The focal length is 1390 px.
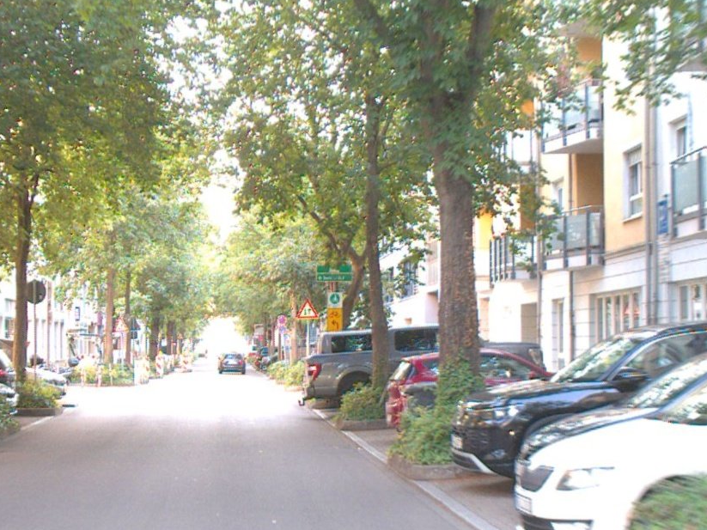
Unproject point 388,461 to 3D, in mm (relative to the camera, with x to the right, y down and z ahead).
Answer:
(504, 2704, 20006)

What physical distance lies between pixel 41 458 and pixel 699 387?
40.2ft

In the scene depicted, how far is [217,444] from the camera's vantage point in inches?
916

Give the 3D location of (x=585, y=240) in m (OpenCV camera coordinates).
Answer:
(5.56, -0.53, 33.97)

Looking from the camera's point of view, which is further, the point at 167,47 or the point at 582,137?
the point at 582,137

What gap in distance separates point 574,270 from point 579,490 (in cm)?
2679

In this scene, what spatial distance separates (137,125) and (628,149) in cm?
1222

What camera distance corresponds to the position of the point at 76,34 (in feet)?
66.8

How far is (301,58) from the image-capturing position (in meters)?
30.4

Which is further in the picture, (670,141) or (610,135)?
(610,135)

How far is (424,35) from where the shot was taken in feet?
57.5

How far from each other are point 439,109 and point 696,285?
42.5 feet

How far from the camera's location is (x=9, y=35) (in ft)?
65.3

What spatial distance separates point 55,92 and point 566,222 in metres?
16.9

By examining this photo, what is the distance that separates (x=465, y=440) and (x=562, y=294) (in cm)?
2292

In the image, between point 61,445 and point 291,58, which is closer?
point 61,445

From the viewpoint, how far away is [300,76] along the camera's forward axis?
90.4ft

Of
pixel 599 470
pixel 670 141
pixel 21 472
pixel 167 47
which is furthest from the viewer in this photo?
pixel 670 141

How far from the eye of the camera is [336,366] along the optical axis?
3278 centimetres

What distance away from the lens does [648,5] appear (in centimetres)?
1029

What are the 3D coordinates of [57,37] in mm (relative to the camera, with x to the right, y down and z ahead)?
(-4257, -3121, 19906)

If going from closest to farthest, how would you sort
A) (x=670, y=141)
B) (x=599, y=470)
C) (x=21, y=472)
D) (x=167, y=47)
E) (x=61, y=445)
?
(x=599, y=470) < (x=21, y=472) < (x=167, y=47) < (x=61, y=445) < (x=670, y=141)

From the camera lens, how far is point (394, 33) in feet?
59.4
